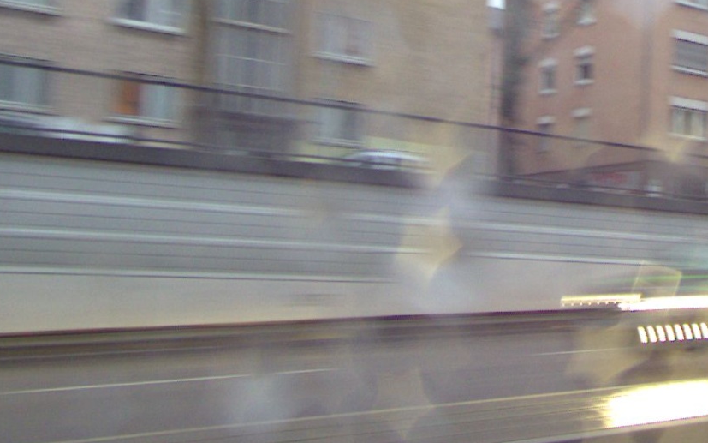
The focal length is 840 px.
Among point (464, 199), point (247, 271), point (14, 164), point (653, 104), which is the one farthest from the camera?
point (653, 104)

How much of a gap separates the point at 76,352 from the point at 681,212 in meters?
11.7

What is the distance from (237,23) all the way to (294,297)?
16297 millimetres

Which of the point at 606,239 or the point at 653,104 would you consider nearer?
the point at 606,239

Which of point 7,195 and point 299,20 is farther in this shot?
point 299,20

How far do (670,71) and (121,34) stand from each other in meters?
21.4

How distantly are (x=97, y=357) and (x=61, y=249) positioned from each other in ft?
5.13

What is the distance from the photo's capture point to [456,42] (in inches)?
1198

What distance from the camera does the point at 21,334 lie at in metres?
12.0

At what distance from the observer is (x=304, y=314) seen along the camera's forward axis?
13859 millimetres

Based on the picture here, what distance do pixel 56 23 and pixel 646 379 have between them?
21.5 metres

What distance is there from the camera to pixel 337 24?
28.8m

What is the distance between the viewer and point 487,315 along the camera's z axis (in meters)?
14.7

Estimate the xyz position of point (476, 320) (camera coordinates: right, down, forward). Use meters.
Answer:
(2.14, 1.66, 14.61)

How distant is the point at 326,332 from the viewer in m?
13.8

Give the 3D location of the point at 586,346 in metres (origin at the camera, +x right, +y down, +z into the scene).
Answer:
(4.52, 2.34, 15.91)

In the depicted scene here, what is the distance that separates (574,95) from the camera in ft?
126

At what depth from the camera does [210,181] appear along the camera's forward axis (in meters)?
13.5

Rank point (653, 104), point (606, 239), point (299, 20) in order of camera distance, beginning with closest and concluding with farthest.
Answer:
point (606, 239), point (299, 20), point (653, 104)

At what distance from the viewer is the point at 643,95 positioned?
33.7 meters

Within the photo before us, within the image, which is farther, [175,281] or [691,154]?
[691,154]

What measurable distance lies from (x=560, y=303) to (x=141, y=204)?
773cm

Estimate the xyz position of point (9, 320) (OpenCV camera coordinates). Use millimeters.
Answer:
(-4644, 1301, 12517)
